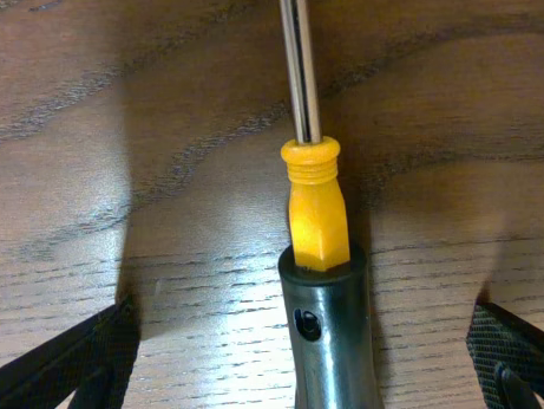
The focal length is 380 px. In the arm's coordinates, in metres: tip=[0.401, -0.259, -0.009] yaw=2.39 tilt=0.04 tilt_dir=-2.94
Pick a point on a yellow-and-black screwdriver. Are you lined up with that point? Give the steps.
Yellow-and-black screwdriver: at (322, 261)
Where the gripper would land: (299, 335)
Gap right in the picture ≈ 0.004 m
Gap up in the picture ≈ 0.030 m
Picture right, in the arm's axes = (cos(yaw), sin(yaw)) = (cos(2.39), sin(2.39)) = (-0.731, 0.683)
Picture up, in the arm's axes = (-sin(yaw), cos(yaw)) = (-0.683, -0.731)
Move = gap right * picture right + gap up * picture up = 0.004 * (-0.731, 0.683) + 0.030 * (-0.683, -0.731) = (-0.023, -0.019) m
New position = tip + move = (0.401, -0.259) + (-0.023, -0.019) = (0.378, -0.278) m
Length of the move = sqrt((-0.023)^2 + (-0.019)^2) = 0.030 m
Lined up (within 0.02 m)? 0.030 >= 0.02, so no
